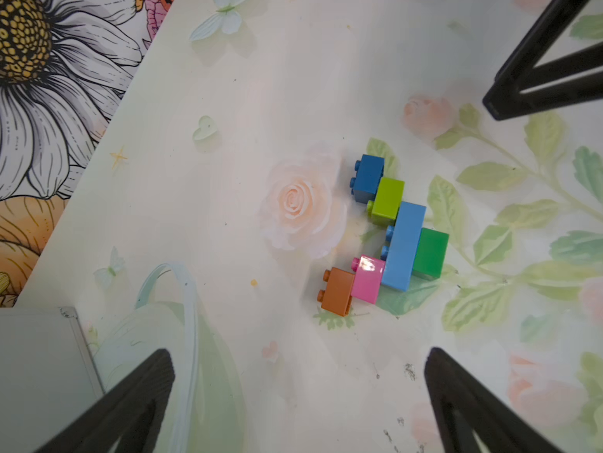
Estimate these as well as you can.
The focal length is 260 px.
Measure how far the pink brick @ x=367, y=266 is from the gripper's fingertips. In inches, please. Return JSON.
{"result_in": 4.9}
